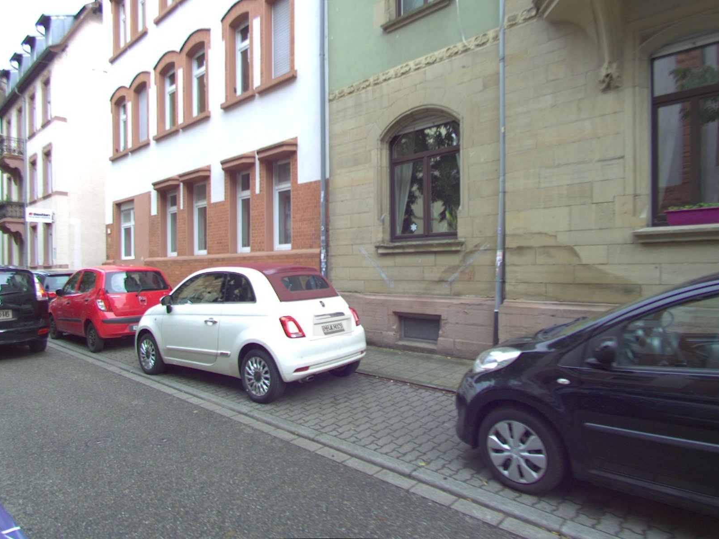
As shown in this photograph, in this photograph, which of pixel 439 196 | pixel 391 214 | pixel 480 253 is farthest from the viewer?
pixel 439 196

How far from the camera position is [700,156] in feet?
16.6

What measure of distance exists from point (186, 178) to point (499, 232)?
8628mm

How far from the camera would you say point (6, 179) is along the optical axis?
87.1ft

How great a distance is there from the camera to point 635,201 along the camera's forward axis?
5.20m

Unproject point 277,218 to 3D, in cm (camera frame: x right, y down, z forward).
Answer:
(-182, -109, 989)

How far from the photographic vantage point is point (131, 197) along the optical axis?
14.4 metres

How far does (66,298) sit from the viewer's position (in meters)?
8.45

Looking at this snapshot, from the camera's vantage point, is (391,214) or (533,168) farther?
(391,214)

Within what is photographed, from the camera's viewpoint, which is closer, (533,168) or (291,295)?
(291,295)

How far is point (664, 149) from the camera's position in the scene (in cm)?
540

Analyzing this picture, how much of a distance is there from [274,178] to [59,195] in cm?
1586

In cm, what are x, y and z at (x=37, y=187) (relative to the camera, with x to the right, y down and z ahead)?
(-1649, -409, 2190)

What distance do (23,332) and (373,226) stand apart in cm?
594

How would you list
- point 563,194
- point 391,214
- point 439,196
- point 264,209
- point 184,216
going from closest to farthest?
point 563,194
point 391,214
point 264,209
point 439,196
point 184,216

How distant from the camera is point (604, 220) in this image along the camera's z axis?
17.7ft

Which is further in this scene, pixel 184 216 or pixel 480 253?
pixel 184 216

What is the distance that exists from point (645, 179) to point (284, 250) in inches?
247

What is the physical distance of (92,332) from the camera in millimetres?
7559

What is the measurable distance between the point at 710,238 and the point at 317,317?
4.12 m

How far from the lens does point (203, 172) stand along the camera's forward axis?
11.2 meters

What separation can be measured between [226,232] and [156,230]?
12.5 feet

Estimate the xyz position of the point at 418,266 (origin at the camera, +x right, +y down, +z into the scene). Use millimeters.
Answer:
(933, -47, 7222)
